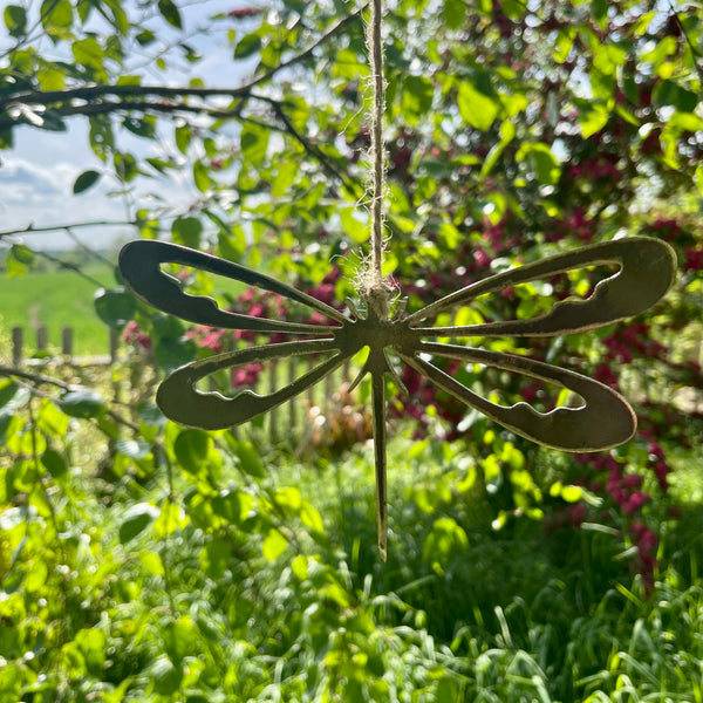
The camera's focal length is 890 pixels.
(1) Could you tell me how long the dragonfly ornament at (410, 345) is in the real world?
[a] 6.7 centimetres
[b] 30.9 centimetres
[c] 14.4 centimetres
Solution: [c] 14.4 centimetres
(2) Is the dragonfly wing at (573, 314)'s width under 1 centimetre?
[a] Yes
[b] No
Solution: [b] No
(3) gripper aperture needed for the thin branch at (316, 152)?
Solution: 0.6 centimetres.
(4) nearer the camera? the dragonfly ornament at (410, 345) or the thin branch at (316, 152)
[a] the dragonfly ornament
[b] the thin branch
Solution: [a] the dragonfly ornament
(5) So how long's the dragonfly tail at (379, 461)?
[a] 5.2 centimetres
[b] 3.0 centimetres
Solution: [a] 5.2 centimetres
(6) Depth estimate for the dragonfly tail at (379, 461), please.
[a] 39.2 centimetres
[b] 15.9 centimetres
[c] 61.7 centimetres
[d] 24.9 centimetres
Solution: [d] 24.9 centimetres
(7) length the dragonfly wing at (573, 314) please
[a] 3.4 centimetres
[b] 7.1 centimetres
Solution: [b] 7.1 centimetres
